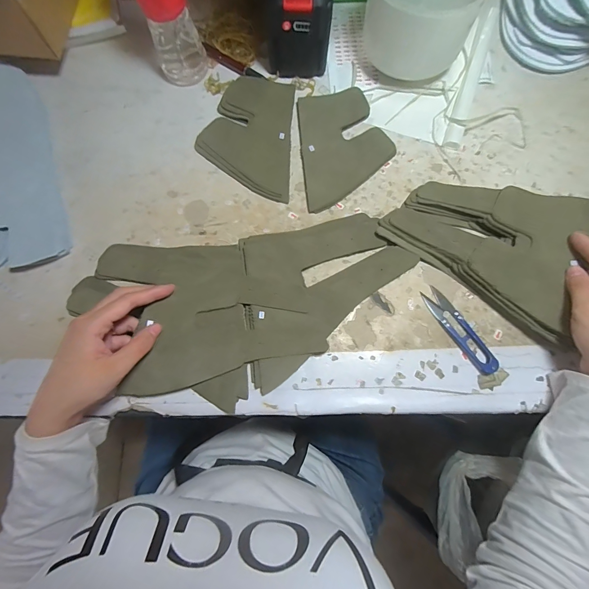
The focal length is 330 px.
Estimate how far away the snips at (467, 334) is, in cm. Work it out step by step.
Edge pixels: (430, 286), (497, 371)
Actual size ~ 11.3 cm
Size in the image = sqrt((497 - 430)**2 + (371 - 286)**2) = 108 px
Distance from the camera = focal length * actual size / size in the image = 330 * 11.3 / 108 = 34.5 cm
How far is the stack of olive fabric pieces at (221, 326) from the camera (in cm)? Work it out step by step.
Edge pixels: (66, 306), (417, 261)
Actual size ~ 37.1 cm
Size in the image = sqrt((417 - 66)**2 + (306 - 261)**2) = 354 px
Distance from the camera = focal length * actual size / size in the image = 330 * 37.1 / 354 = 34.6 cm
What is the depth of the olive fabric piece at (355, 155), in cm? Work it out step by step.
Edge pixels: (321, 95), (321, 211)
Actual size ~ 14.1 cm
Size in the image = 211 - 95 = 116 px
Distance from the camera = focal length * actual size / size in the image = 330 * 14.1 / 116 = 40.1 cm
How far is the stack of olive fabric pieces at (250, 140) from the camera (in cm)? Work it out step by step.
Edge pixels: (263, 78), (263, 196)
Actual size ~ 14.4 cm
Size in the image = 196 - 78 = 118 px
Distance from the camera = focal length * actual size / size in the image = 330 * 14.4 / 118 = 40.3 cm
